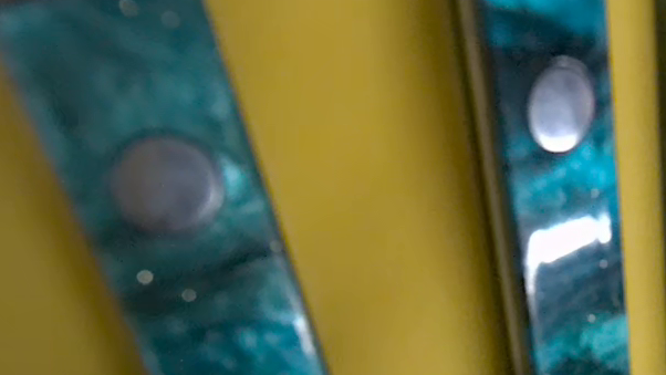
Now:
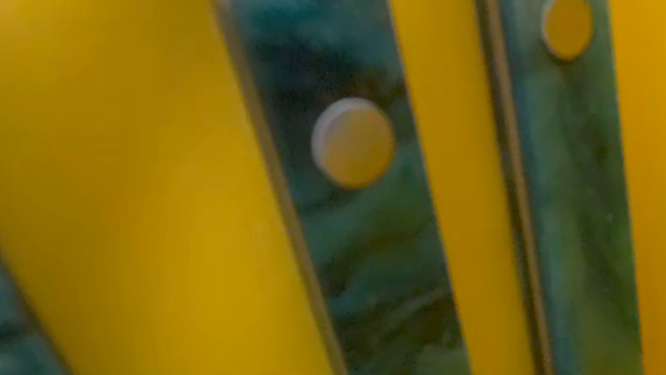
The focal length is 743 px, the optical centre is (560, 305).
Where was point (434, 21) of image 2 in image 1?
[624, 0]
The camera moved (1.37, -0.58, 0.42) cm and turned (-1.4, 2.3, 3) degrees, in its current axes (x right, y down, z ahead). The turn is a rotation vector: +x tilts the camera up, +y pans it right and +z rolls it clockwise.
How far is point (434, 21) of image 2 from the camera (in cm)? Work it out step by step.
Same point in image 1: (624, 0)
Lens distortion: small, but non-square pixels can throw off triangulation
Depth by eye ~ 7.0 cm
